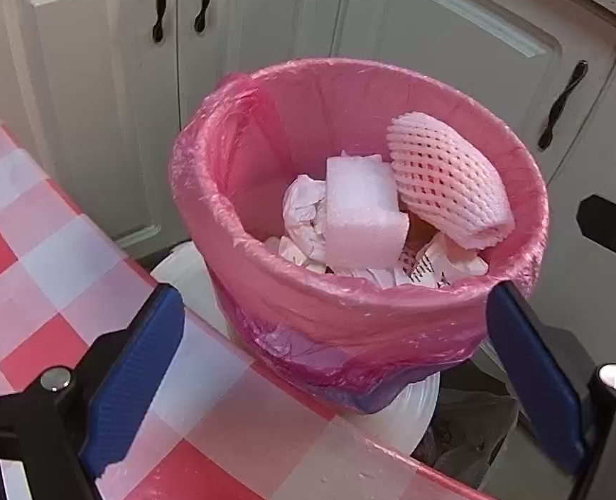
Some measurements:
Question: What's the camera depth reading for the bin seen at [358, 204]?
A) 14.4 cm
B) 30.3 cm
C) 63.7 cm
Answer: B

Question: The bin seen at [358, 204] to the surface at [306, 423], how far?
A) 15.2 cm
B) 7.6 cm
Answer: A

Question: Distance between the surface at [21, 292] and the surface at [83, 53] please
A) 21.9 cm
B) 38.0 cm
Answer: B

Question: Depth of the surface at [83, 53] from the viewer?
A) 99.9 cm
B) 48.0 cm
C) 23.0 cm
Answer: B

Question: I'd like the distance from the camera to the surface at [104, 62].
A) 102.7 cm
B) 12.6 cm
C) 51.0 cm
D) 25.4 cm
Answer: C

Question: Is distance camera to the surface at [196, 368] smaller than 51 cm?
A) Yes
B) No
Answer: A

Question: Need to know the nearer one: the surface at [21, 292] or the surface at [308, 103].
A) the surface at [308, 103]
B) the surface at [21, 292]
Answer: B

